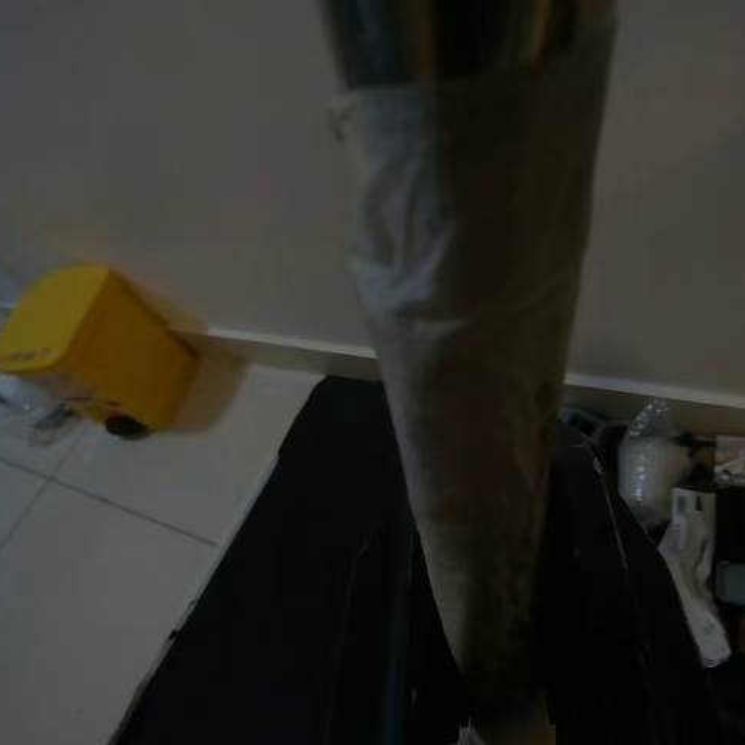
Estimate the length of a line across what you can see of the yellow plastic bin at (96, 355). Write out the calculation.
Physical size ≈ 22.5 cm
Edge pixels: (70, 404), (131, 291)
Size in pixels = √((131 − 70)² + (404 − 291)²) = 128 px
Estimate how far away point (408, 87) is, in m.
0.04
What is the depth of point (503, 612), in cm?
6.2
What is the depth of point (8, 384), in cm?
130.6
